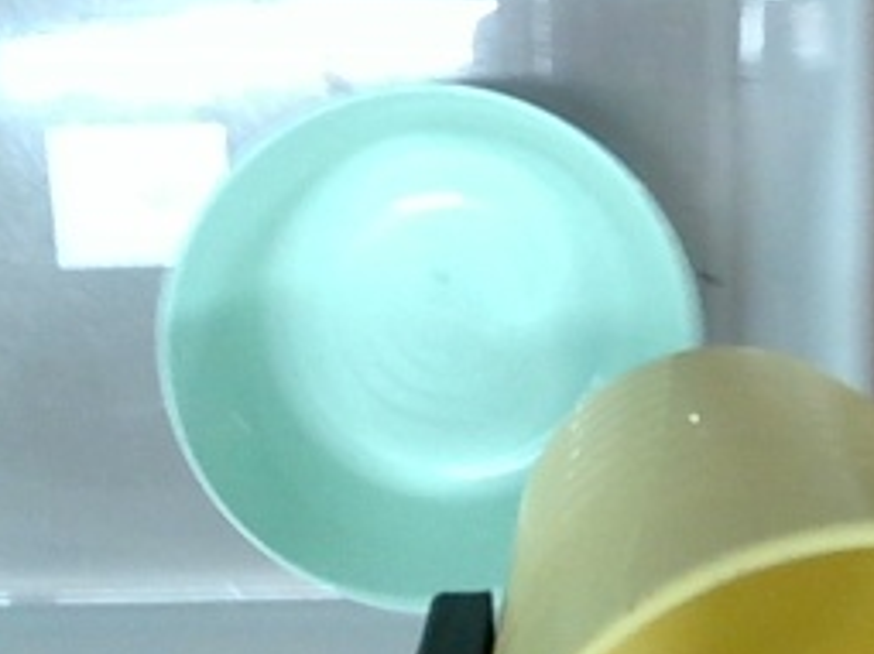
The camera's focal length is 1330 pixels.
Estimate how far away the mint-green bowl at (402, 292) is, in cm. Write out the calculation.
Real size ≈ 12.7 cm
Opposite edges: (245, 530), (571, 124)
Size in the image = √((571 − 245)² + (530 − 124)²) = 521 px
Depth = focal length × real size ÷ size in the image = 1330 × 12.7 ÷ 521 = 32.4 cm
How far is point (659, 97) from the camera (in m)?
0.33
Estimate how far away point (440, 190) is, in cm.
33.5
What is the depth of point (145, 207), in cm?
33.7
